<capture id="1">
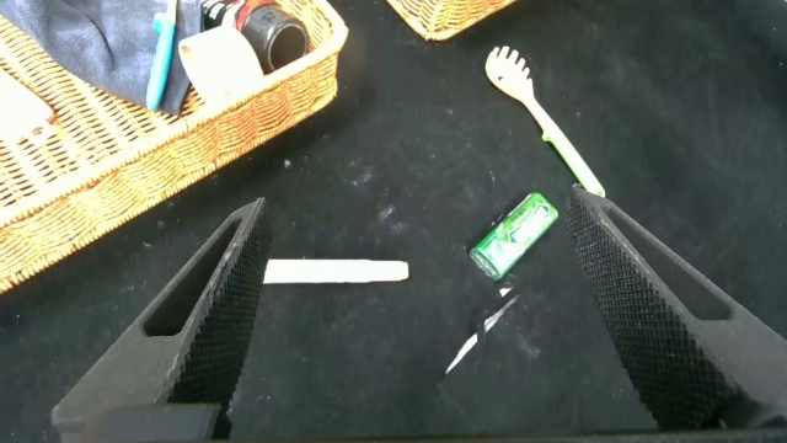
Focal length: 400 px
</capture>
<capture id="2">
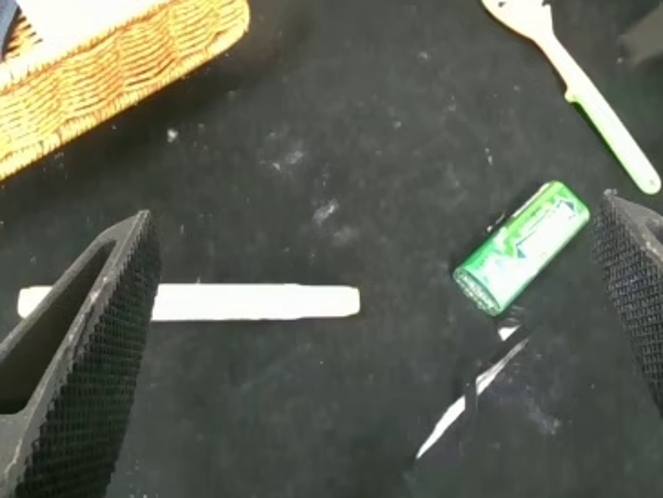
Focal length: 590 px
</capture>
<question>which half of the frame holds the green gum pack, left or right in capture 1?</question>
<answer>Right.</answer>
